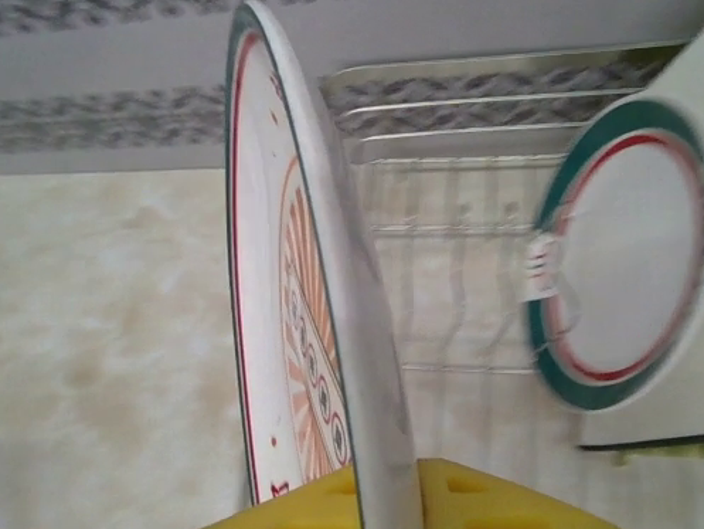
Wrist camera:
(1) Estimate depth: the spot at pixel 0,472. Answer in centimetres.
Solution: 47.2
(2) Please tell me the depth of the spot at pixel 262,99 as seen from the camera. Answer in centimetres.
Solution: 15.1
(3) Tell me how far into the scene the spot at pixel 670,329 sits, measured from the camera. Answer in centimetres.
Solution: 24.6
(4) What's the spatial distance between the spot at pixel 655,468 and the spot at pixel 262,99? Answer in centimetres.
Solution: 33.4
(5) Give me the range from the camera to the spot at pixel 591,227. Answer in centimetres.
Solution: 34.4
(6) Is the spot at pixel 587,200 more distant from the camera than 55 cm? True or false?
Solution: False
